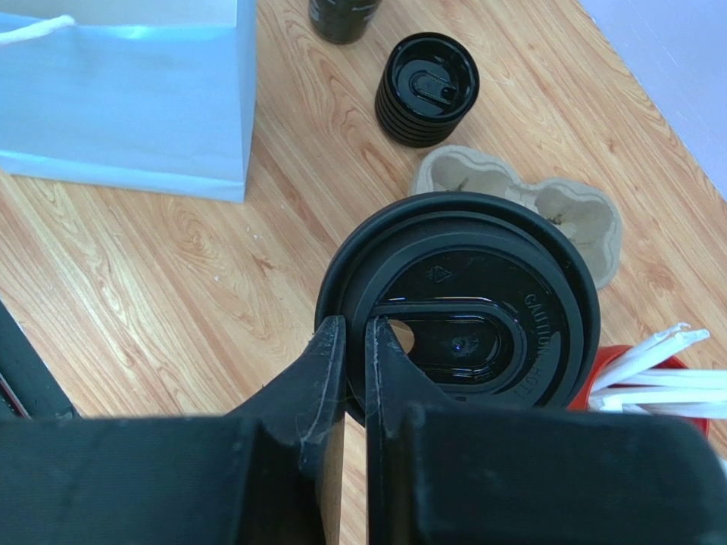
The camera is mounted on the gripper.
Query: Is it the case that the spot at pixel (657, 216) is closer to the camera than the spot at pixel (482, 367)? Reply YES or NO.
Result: NO.
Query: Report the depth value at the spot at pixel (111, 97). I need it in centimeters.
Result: 26.9
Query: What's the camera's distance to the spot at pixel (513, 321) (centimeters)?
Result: 14.5
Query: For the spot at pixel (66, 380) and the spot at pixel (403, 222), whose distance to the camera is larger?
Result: spot at pixel (66, 380)
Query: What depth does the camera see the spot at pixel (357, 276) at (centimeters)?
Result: 14.8
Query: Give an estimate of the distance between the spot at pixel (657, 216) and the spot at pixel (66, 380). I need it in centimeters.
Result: 64.1
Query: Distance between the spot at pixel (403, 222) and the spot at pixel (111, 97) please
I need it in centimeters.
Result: 21.1
